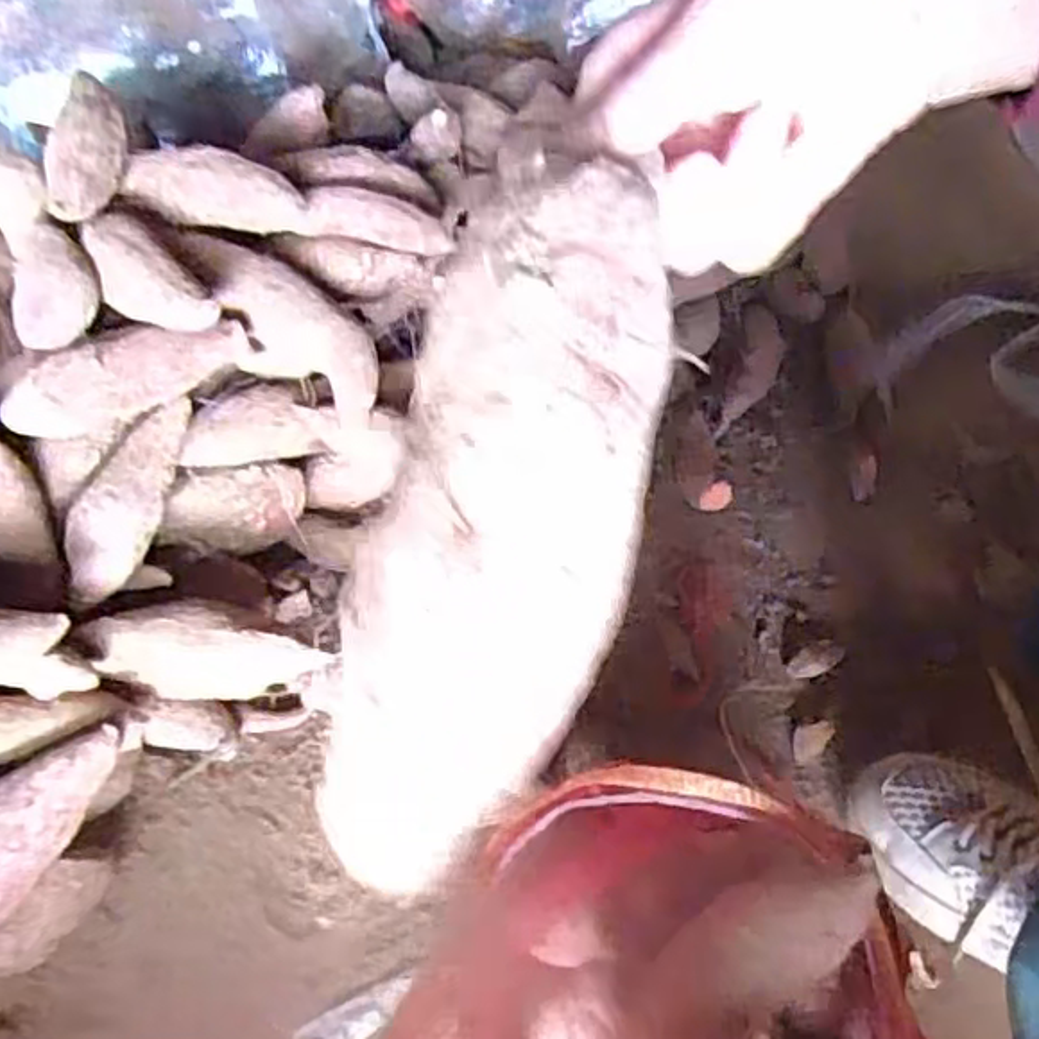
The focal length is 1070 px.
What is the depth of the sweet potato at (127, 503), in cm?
68.7
